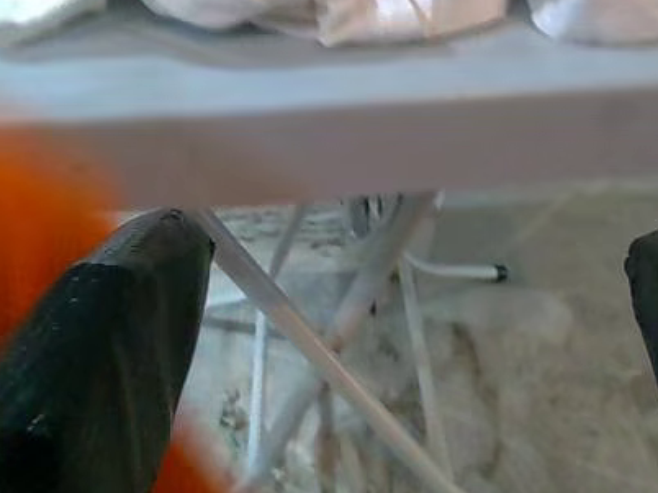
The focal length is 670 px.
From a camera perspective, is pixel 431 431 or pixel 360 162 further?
pixel 431 431

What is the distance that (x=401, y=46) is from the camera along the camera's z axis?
24.6 centimetres

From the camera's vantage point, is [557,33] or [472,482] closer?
[557,33]

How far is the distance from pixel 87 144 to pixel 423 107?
11.7 centimetres

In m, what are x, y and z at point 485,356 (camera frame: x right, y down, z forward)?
(0.251, 0.175, 1.055)

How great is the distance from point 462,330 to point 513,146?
897 mm

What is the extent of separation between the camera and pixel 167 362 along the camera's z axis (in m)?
0.08

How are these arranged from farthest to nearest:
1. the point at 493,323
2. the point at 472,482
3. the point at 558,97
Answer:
the point at 493,323
the point at 472,482
the point at 558,97

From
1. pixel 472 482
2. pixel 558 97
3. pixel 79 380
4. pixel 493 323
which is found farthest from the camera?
pixel 493 323

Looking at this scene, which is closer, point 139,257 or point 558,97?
point 139,257

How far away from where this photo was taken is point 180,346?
9.0 cm

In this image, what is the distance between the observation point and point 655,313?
93 mm

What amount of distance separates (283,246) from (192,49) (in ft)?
2.44

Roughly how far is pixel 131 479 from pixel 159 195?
0.591 feet

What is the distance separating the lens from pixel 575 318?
1.09 meters

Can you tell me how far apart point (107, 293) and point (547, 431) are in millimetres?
972

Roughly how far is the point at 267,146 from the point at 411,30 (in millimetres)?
71

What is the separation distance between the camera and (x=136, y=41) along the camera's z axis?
265 millimetres

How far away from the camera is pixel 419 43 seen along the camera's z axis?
9.75 inches

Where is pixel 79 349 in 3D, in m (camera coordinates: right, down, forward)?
(-0.024, 0.010, 0.064)

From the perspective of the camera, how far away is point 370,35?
0.25 m

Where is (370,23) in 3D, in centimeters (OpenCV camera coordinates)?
(1.6, -8.3, 24.4)

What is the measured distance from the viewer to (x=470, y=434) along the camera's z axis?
0.95 meters
